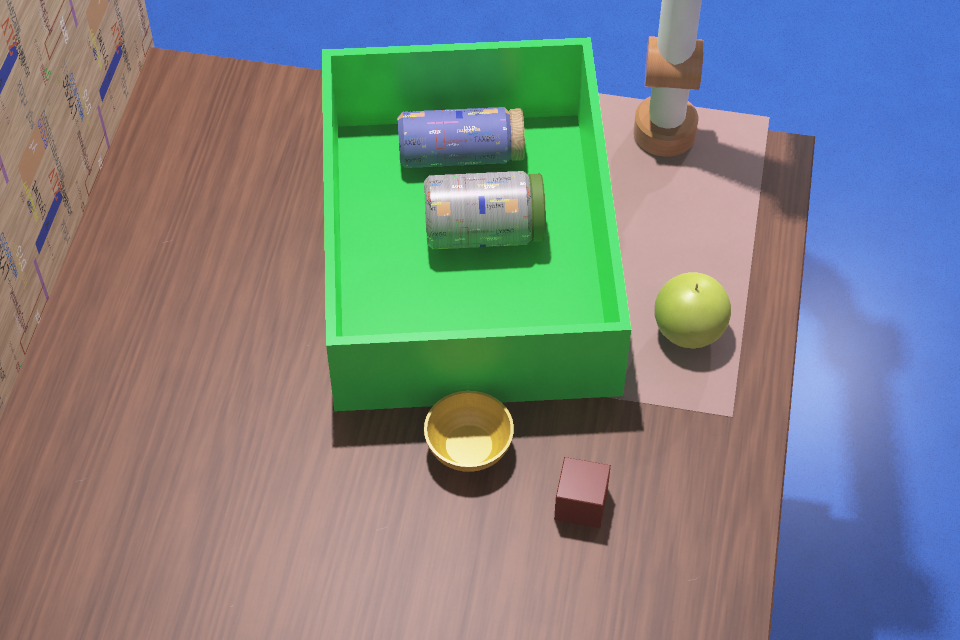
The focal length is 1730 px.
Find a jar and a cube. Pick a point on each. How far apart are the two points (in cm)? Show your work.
Jar: at (484, 209), depth ≈ 184.6 cm
Cube: at (582, 492), depth ≈ 167.9 cm
Offset across the image ≈ 30.1 cm
Depth offset = 184.6 - 167.9 = 16.7 cm
Distance = √(offset across the image² + depth offset²) = √(30.1² + 16.7²) = 34.4 cm
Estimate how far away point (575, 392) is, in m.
1.787
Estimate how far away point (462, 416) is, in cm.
177.2
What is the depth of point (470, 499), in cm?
172.7
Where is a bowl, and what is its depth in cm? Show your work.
Position in the image: (468, 430)
Edges: (424, 431), (512, 431)
Span in pixels = 512 - 424 = 88 px
True span ≈ 8.9 cm
Depth = focal length × true span / span in pixels = 1730 × 8.9 / 88 = 175.0 cm
